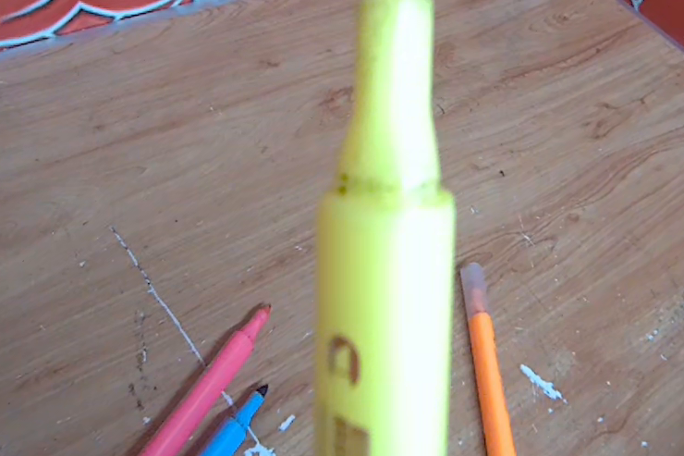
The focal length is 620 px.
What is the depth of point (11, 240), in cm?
40.3
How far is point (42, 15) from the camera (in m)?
0.538
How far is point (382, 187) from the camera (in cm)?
6.3
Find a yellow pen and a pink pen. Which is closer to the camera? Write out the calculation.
Yellow pen: at (386, 220), depth ≈ 6.2 cm
Pink pen: at (164, 448), depth ≈ 32.5 cm
Compare the depths: 6.2 < 32.5
Closer: yellow pen
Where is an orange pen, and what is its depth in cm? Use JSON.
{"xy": [497, 428], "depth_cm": 35.6}
